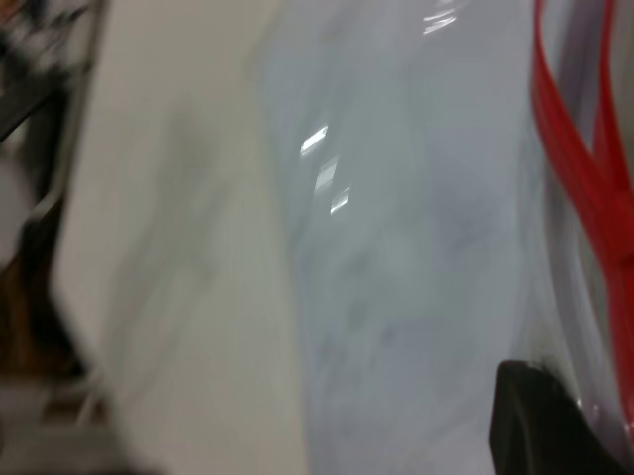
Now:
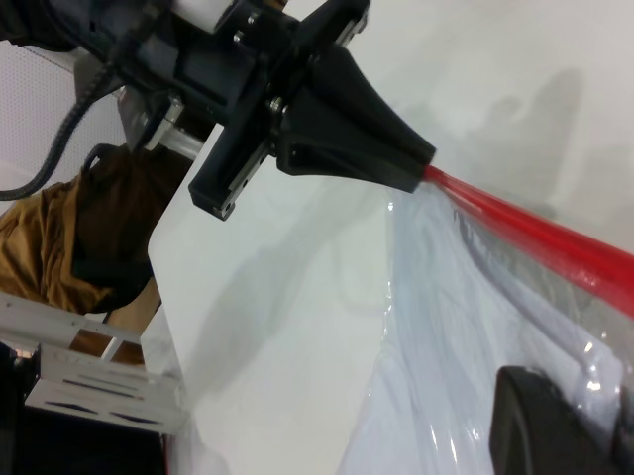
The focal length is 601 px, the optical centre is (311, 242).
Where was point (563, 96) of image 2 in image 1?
out of view
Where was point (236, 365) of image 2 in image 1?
[141, 366]
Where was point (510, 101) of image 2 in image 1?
out of view
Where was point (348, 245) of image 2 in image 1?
[215, 180]
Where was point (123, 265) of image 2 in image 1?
hidden
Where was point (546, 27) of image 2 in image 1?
out of view
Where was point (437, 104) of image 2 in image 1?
out of view
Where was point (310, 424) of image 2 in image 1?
[218, 399]
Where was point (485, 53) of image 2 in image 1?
out of view
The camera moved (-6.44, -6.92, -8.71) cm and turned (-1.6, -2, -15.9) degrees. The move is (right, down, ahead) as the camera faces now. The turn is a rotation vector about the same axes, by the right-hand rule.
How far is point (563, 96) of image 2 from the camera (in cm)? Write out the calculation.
In image 1: out of view, so can't triangulate
Estimated depth ≈ 36.8 cm
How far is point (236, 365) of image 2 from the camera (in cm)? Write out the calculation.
In image 1: (141, 366)
Lens distortion: small
With the camera's turn undone = (141, 366) rotated by (1.6, 2, 15.9) degrees = (139, 300)
Parallax in x = 139 − 236 = -97 px
Pixels from centre = 139 − 311 = -172 px
Depth = (focal length × move right − pixels from centre × move ahead) ÷ parallax = (601 × (-6.44) − (-172) × (-8.71)) ÷ (-97) = (-3870.44 − 1498.12) ÷ (-97) = -5368.56 ÷ (-97) = 55.3 cm
